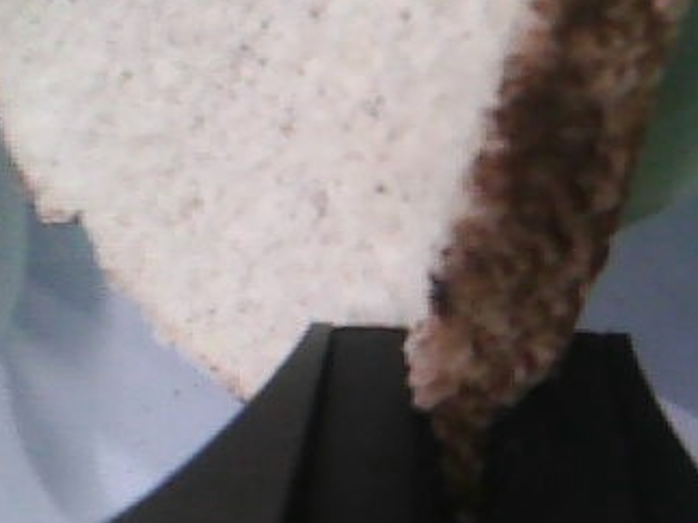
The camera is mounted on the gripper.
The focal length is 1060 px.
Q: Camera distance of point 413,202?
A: 125 mm
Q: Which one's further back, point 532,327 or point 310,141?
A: point 310,141
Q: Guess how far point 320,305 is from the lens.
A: 141 mm
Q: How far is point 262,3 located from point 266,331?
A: 45 mm
